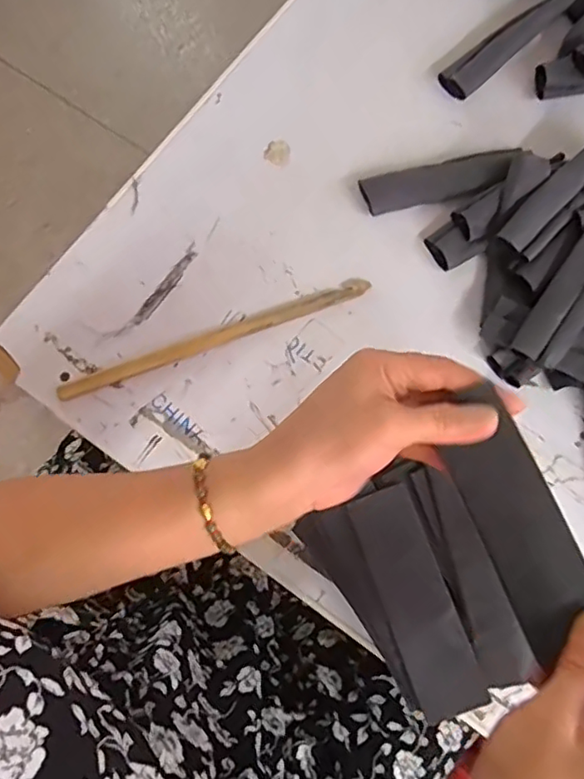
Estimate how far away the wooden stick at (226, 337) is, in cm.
50.0
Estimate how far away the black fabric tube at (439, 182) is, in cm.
52.3
